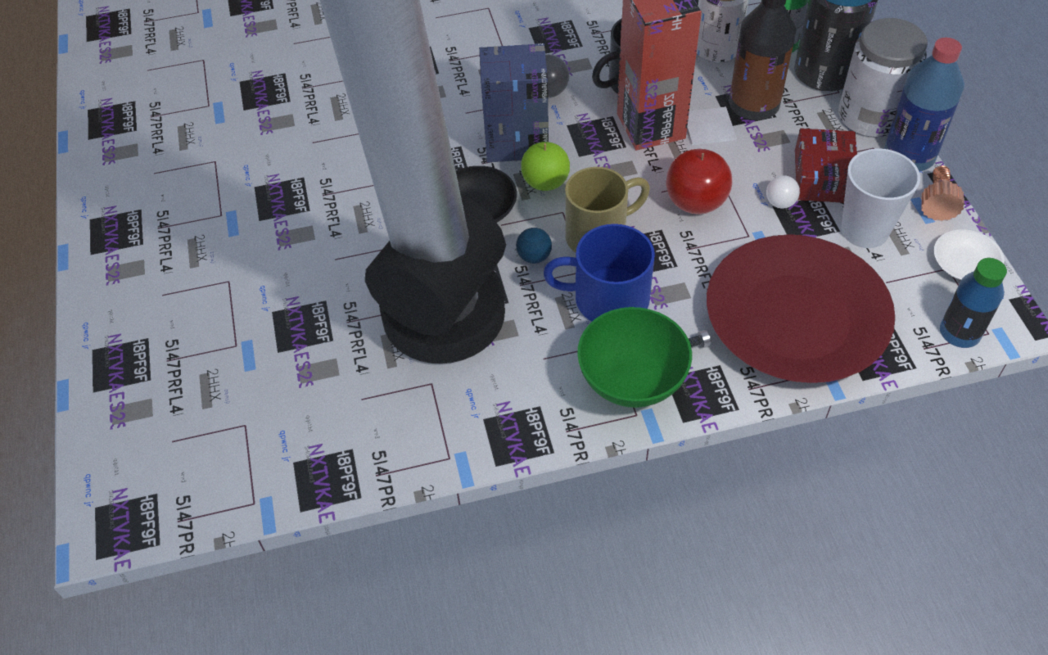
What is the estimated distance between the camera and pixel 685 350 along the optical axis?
1184 millimetres

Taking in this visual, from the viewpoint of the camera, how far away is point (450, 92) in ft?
4.907

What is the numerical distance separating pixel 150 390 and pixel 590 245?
52.0 cm

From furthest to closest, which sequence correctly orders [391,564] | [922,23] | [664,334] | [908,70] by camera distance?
[922,23] → [391,564] → [908,70] → [664,334]

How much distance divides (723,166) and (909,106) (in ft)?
0.777

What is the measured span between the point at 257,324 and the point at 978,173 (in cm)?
158.4

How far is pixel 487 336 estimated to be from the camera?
4.023 ft

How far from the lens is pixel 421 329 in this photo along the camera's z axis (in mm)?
1198

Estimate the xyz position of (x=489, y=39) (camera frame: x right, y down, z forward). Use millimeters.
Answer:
(-49, -409, 1557)

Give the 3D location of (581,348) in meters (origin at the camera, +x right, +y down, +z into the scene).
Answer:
(0.062, 0.023, 1.185)

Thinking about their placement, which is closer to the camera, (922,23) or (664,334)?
(664,334)

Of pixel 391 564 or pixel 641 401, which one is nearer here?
pixel 641 401

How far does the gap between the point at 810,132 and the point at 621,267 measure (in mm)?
309

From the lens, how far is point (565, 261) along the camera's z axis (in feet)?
4.017

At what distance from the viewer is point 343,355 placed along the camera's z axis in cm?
124.3

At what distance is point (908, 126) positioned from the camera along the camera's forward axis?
1335 millimetres

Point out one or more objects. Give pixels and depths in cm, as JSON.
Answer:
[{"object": "ball", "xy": [534, 245], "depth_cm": 128.1}, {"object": "bolt", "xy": [942, 196], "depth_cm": 130.2}]

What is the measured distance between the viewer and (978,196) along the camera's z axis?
218.6 cm
